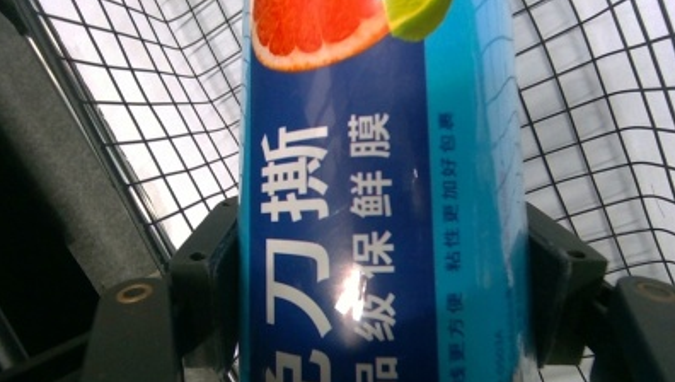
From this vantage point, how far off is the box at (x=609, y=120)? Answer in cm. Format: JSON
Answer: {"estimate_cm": 13.2}
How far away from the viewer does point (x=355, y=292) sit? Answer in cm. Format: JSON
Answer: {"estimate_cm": 6.0}
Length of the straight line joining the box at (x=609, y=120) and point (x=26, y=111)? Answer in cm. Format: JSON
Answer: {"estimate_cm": 140.3}
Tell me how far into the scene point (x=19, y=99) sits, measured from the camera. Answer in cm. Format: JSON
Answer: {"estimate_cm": 106.7}
